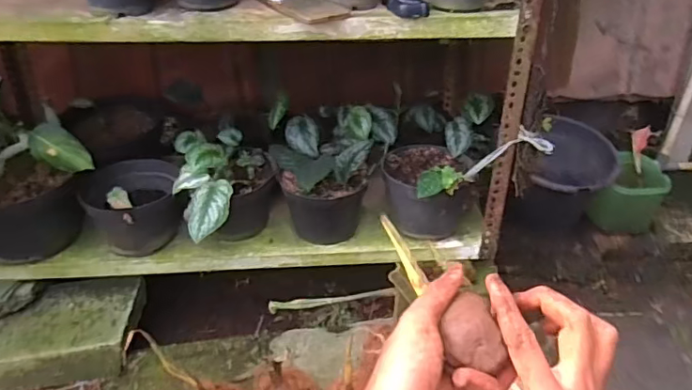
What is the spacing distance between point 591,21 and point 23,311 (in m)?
1.40

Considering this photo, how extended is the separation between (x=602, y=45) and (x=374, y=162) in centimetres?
73.8

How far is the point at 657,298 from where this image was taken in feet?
4.39

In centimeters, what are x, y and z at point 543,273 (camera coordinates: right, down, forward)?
(45.7, 17.7, 123.6)

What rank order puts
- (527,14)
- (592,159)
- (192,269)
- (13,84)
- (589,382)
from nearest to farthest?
(589,382) → (527,14) → (192,269) → (13,84) → (592,159)

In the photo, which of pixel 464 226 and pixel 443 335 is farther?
pixel 464 226

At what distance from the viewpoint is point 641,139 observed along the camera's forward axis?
128.3 cm

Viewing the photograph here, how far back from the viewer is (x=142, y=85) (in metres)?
1.29

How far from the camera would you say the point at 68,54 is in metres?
1.19

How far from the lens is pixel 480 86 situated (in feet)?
4.34

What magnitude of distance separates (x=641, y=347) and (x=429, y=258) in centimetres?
44.3

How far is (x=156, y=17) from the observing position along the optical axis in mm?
751

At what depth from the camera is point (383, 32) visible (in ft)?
2.51

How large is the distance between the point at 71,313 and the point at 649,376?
41.66 inches

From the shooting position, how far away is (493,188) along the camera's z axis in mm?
942

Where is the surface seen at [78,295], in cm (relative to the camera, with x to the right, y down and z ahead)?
(-51.8, 18.9, 105.6)

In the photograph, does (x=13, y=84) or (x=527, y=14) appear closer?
(x=527, y=14)

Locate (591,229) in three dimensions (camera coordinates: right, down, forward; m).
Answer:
(0.602, 0.080, 1.296)

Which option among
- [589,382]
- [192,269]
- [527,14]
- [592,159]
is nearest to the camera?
[589,382]

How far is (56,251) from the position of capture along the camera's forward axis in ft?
3.24

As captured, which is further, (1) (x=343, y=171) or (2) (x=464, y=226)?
(2) (x=464, y=226)

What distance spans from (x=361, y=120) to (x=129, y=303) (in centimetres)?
56.3

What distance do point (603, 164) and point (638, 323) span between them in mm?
362
